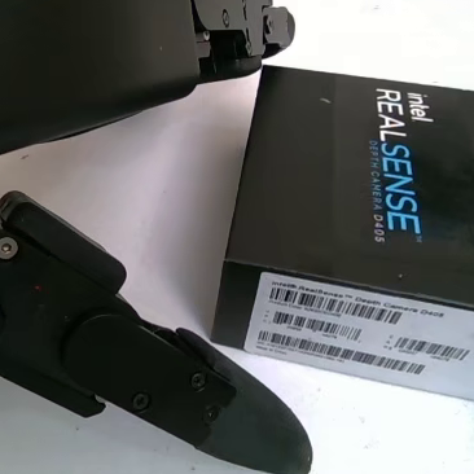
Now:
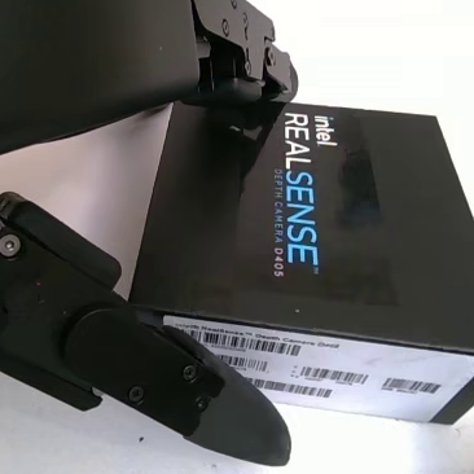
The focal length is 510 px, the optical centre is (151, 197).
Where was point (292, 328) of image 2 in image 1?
[395, 292]
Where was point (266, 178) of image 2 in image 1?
[360, 148]
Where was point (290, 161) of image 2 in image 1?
[385, 134]
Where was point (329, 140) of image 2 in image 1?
[424, 116]
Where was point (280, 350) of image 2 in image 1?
[378, 316]
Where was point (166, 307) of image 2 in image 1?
[265, 263]
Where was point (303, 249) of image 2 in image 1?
[404, 217]
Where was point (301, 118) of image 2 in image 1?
[393, 94]
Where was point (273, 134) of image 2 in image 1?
[366, 107]
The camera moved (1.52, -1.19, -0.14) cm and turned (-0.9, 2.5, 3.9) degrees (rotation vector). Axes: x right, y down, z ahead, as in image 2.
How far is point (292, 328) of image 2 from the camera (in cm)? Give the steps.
Same point in image 1: (395, 292)
Lens distortion: small
Corrected for the turn = (395, 292) rotated by (0.9, -2.5, -3.9) degrees = (373, 266)
Parallax in x = 373 - 292 = 81 px
Pixels from centre = 373 - 151 = 222 px
Depth = (focal length × move right - pixels from centre × move ahead) / parallax = (510 × 1.52 - 222 × (-0.14)) / 81 = (775.2 - (-31.08)) / 81 = 806.28 / 81 = 10.0 cm
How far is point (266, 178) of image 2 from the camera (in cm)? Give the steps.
Same point in image 1: (360, 148)
Lens distortion: small
Corrected for the turn = (360, 148) rotated by (0.9, -2.5, -3.9) degrees = (331, 128)
Parallax in x = 331 - 266 = 65 px
Pixels from centre = 331 - 151 = 180 px
Depth = (focal length × move right - pixels from centre × move ahead) / parallax = (510 × 1.52 - 180 × (-0.14)) / 65 = (775.2 - (-25.2)) / 65 = 800.4 / 65 = 12.3 cm
